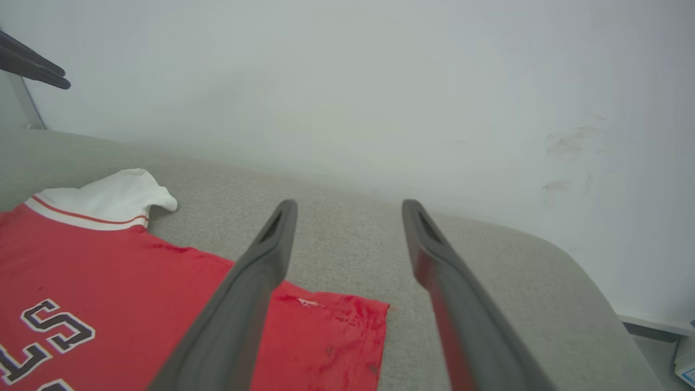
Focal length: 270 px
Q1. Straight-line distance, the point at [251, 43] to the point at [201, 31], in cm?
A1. Approximately 11.5 centimetres.

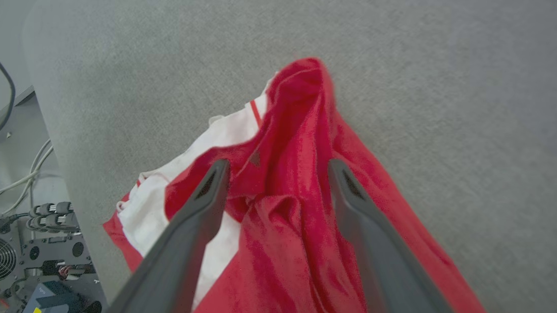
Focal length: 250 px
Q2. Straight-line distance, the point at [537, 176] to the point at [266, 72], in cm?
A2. Approximately 18.9 centimetres.

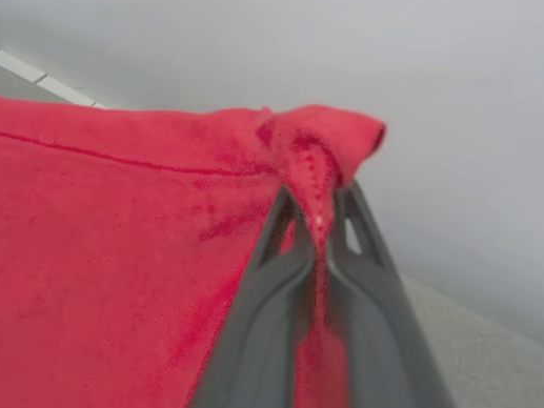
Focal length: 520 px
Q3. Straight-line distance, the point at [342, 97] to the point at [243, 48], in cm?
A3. Approximately 10.6 centimetres.

